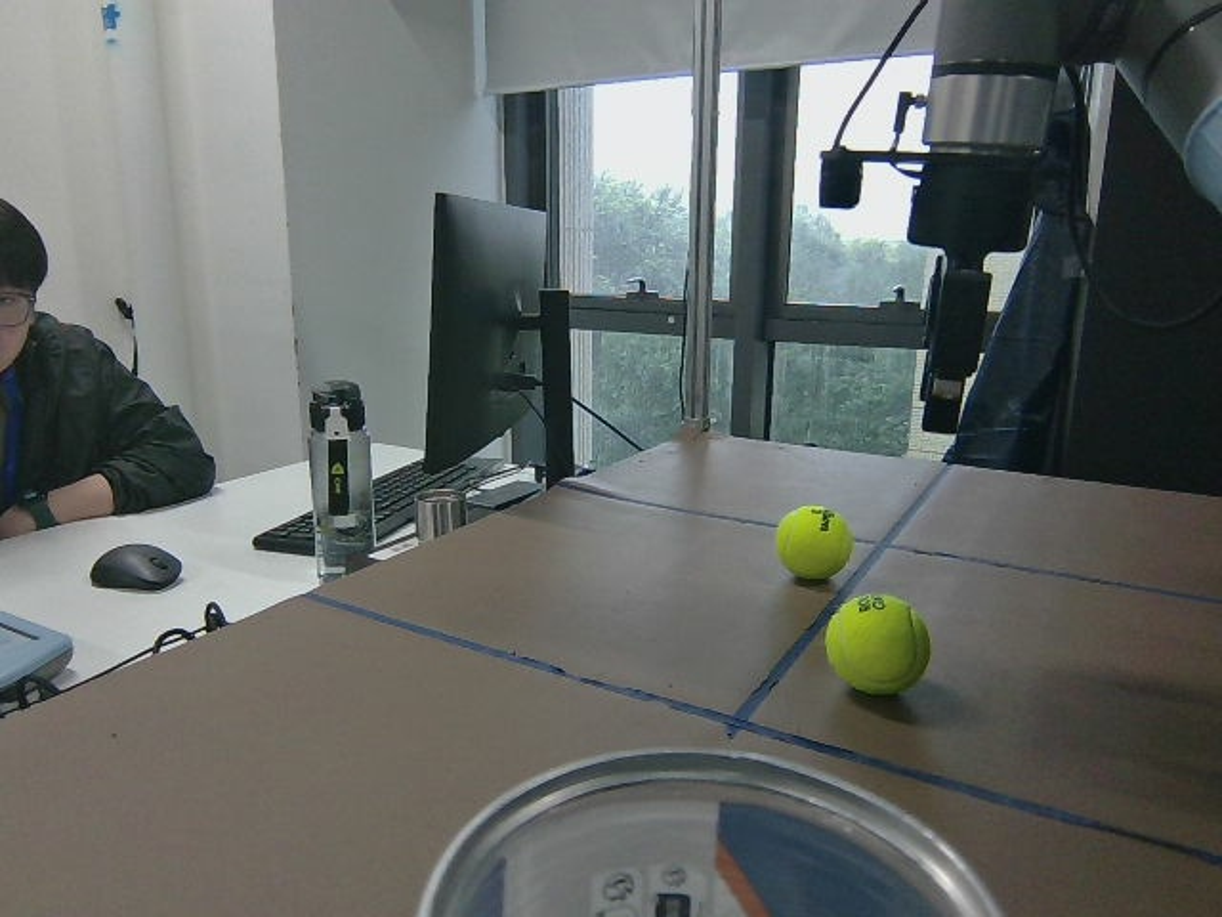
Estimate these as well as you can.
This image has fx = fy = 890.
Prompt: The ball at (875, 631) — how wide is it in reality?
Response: I'd estimate 6.6 cm.

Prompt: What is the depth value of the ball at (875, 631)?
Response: Approximately 57.9 cm.

